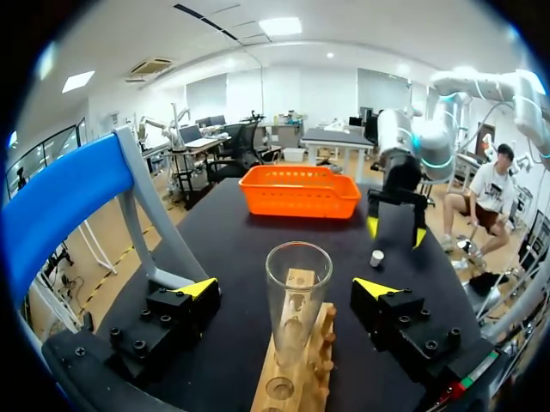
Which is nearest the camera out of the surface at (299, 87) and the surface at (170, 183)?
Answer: the surface at (170, 183)
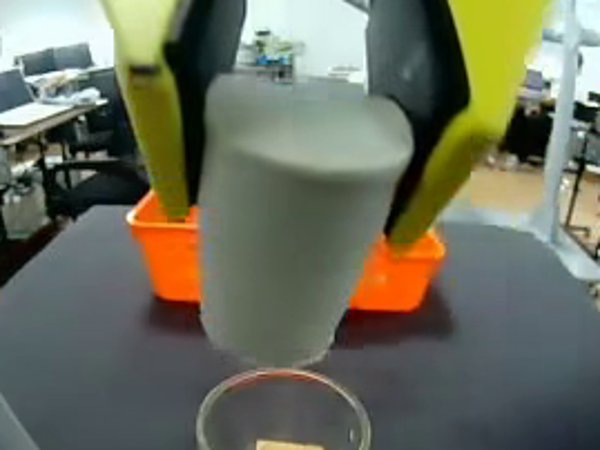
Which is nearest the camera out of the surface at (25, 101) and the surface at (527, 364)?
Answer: the surface at (527, 364)
